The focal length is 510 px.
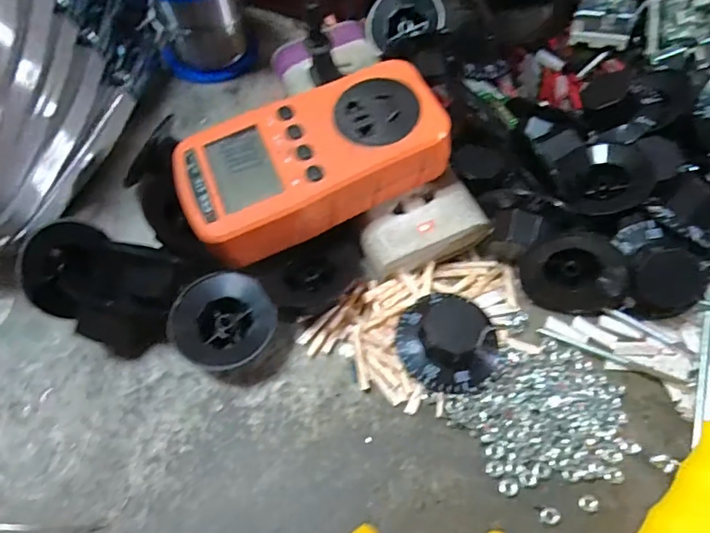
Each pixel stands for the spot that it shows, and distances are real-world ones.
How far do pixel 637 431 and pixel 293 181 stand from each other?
195mm

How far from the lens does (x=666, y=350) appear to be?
250mm

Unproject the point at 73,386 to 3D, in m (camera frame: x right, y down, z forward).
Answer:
(-0.137, 0.058, 0.248)

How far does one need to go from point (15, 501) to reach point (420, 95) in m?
0.26

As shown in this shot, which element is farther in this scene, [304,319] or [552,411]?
[304,319]

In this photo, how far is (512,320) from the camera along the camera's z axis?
25.8 centimetres

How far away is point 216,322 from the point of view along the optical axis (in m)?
0.25

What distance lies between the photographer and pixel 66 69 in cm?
27.9

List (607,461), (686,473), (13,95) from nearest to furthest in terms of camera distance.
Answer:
(686,473) < (607,461) < (13,95)

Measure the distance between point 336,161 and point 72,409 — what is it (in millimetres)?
171

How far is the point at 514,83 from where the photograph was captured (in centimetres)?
33.9

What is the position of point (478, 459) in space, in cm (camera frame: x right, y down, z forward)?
(5.5, 8.6, 22.8)

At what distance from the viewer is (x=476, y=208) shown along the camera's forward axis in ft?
0.86

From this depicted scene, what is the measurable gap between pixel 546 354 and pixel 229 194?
0.564ft

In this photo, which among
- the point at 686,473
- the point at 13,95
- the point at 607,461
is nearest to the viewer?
the point at 686,473

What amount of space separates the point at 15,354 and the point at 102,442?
0.07 m

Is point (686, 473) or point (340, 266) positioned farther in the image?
point (340, 266)

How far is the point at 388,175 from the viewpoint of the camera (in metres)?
0.24

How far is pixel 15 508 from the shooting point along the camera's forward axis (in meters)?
0.22

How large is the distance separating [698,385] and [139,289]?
0.27 m

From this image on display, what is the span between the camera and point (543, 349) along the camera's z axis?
253 millimetres

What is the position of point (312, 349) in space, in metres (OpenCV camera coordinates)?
(-0.021, 0.041, 0.253)

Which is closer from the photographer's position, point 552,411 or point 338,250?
point 552,411
